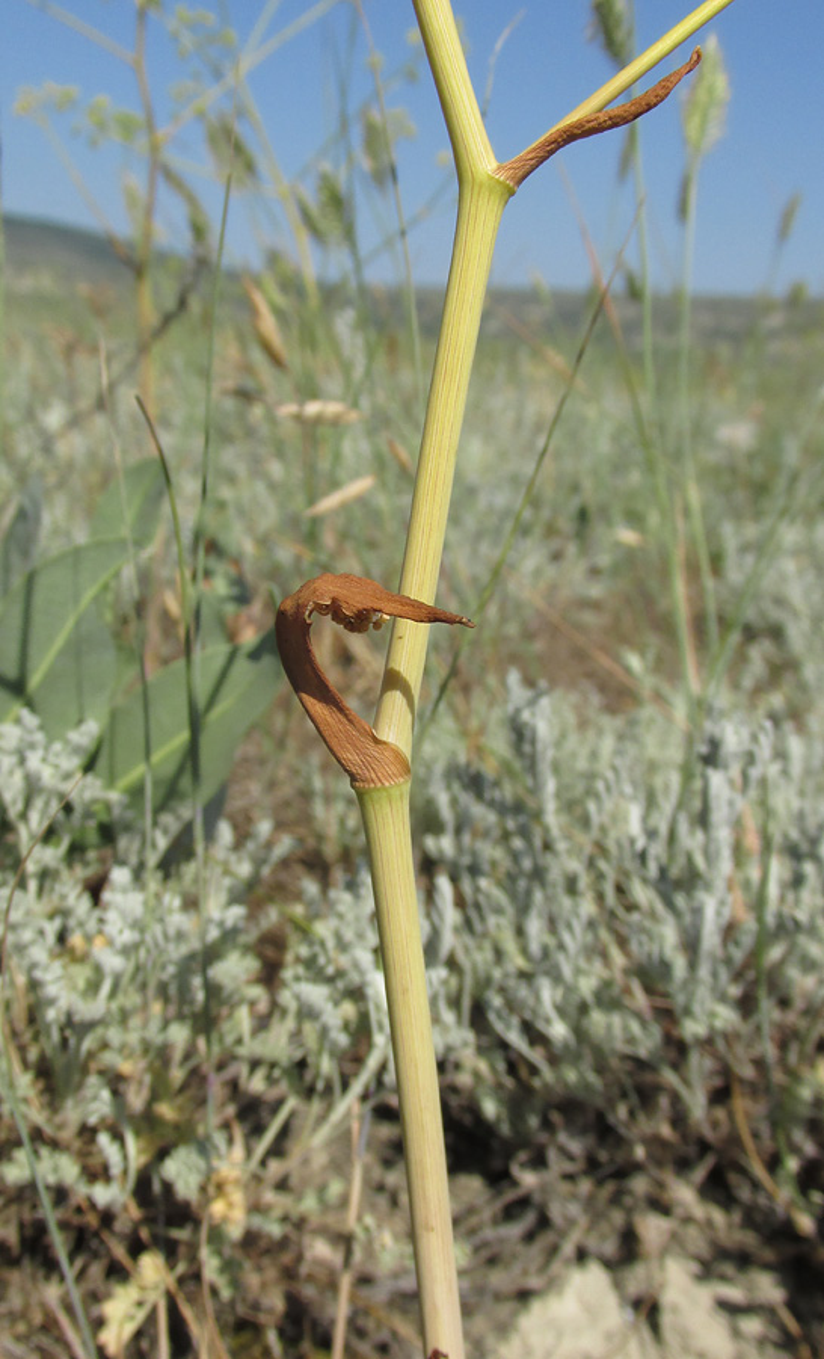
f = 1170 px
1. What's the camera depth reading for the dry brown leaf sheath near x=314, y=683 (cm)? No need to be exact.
16
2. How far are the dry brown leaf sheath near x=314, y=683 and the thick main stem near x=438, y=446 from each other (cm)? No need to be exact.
4
